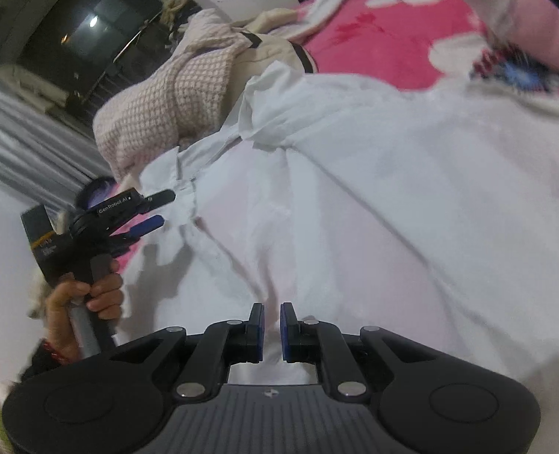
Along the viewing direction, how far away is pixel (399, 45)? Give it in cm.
Maybe 27.4 cm.

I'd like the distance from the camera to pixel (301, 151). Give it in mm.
Maybe 253 mm.

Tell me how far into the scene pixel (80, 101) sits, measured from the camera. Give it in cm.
Estimated at 229.7 cm.

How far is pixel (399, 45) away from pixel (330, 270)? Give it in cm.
The distance is about 30.3 cm.

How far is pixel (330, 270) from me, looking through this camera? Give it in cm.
That's 18.5 cm.

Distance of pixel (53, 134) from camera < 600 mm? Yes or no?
No.

